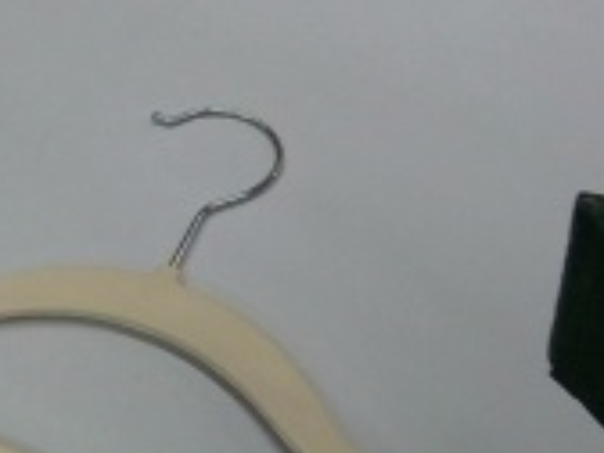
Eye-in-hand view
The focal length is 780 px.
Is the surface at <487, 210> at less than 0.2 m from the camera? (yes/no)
no
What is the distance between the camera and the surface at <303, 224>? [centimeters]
Close to 25.7 cm.
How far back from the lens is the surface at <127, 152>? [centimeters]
Close to 27.3 cm.
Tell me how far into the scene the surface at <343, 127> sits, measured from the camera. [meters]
Estimated at 0.287 m.
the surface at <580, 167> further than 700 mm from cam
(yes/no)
no
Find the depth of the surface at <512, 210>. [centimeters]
I'd estimate 26.6 cm.
